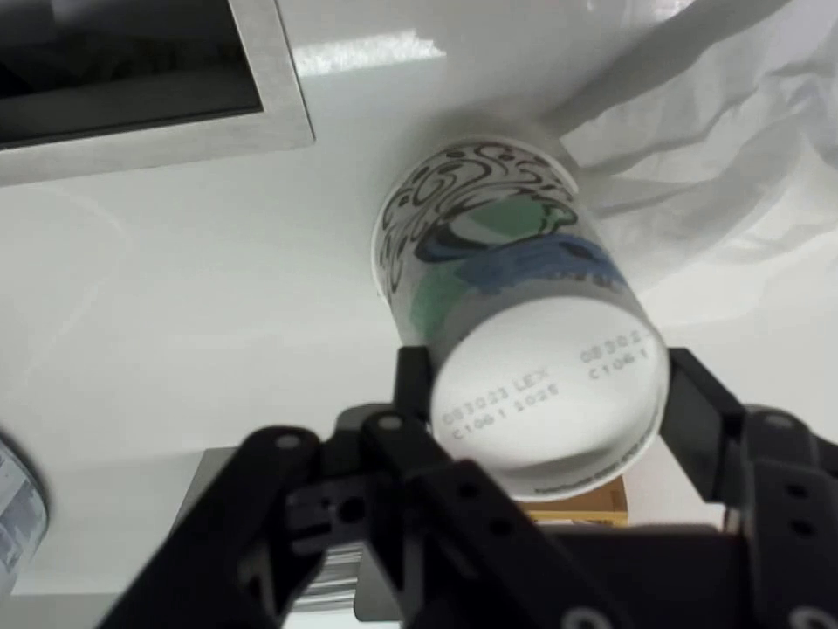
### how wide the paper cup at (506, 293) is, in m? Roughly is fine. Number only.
0.05

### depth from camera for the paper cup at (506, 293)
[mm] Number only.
153

